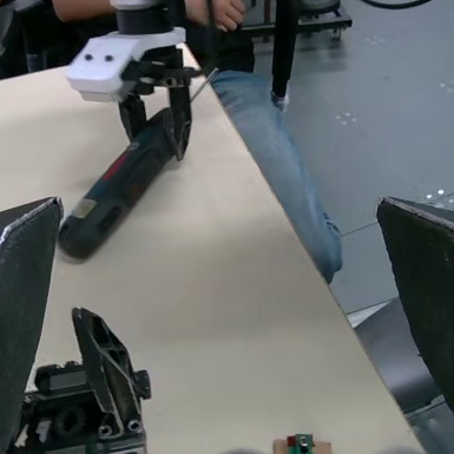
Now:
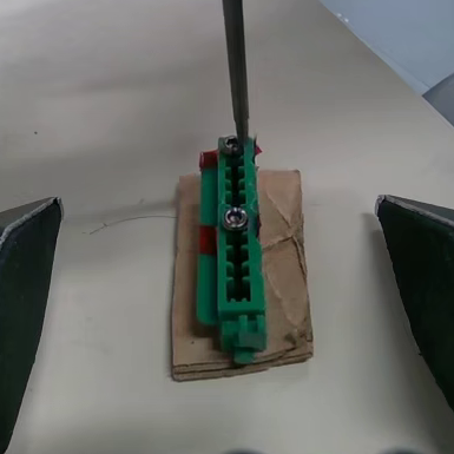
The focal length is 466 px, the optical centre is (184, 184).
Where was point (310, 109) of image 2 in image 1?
[336, 401]
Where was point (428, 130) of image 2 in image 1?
[392, 421]
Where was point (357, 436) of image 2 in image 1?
out of view
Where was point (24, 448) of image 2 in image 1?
out of view
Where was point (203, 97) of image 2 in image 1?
[281, 387]
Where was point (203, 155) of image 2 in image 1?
[290, 443]
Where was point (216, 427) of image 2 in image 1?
out of view
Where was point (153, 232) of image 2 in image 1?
out of view
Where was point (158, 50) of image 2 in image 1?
[253, 343]
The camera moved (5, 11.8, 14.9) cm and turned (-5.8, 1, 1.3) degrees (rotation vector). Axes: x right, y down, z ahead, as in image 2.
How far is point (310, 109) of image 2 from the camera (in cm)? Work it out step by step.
In image 1: (336, 401)
Lens distortion: small
Without the rotation = (336, 401) rotated by (5.8, -1, -1.3) degrees = (325, 342)
Parallax in y = 342 - 109 = 233 px
Pixels from centre = 342 - 184 = 158 px
Depth = (focal length * move down - pixels from centre * move ahead) / parallax = (466 * 11.8 - 158 * 14.9) / 233 = (5498.8 - 2354.2) / 233 = 3144.6 / 233 = 13.5 cm
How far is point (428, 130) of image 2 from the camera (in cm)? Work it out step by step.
In image 1: (392, 421)
Lens distortion: too large to triangulate
Estimated depth: about 12.2 cm
